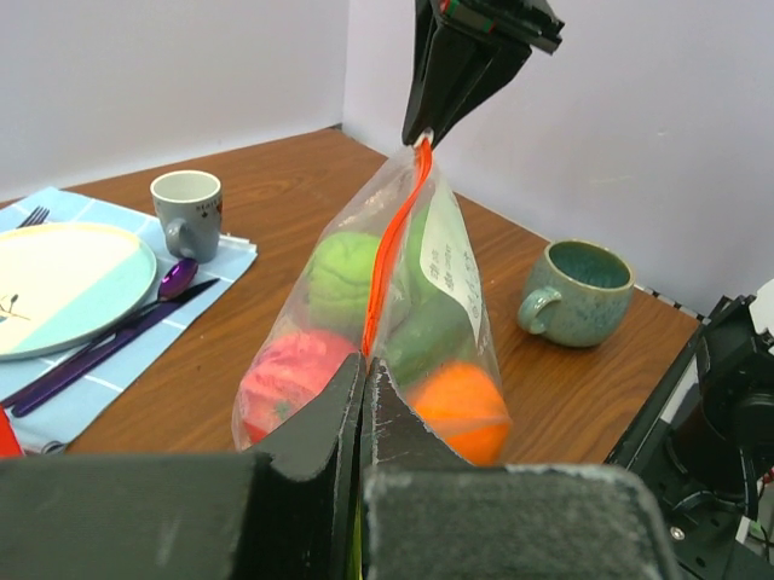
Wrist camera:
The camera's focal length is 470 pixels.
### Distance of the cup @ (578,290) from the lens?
17.7 inches.

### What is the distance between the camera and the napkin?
14.1 inches.

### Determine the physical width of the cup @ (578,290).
3.9 inches.

